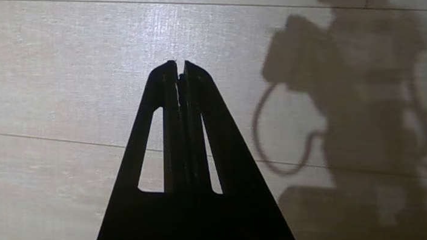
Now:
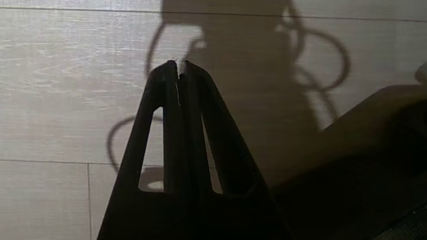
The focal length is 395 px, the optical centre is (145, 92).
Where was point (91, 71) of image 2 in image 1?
[101, 191]
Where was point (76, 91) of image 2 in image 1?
[89, 206]
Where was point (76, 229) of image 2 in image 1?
out of view
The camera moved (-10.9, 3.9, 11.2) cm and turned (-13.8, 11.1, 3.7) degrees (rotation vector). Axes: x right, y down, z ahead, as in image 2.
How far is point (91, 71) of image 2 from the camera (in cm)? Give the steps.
Same point in image 1: (101, 191)
Lens distortion: small
Without the rotation = (101, 191) rotated by (13.8, -11.1, -3.7) degrees = (27, 101)
Shift in x = 27 − 91 = -64 px
Pixels from centre = 27 − 145 = -118 px
Depth = (focal length × move right − pixels from centre × move ahead) ÷ shift = (395 × (-10.9) − (-118) × 11.2) ÷ (-64) = (-4305.5 − (-1321.6)) ÷ (-64) = -2983.9 ÷ (-64) = 46.6 cm
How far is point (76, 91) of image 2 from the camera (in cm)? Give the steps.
Same point in image 1: (89, 206)
Lens distortion: small
Without the rotation = (89, 206) rotated by (13.8, -11.1, -3.7) degrees = (16, 116)
Shift in x = 16 − 76 = -60 px
Pixels from centre = 16 − 145 = -129 px
Depth = (focal length × move right − pixels from centre × move ahead) ÷ shift = (395 × (-10.9) − (-129) × 11.2) ÷ (-60) = (-4305.5 − (-1444.8)) ÷ (-60) = -2860.7 ÷ (-60) = 47.7 cm
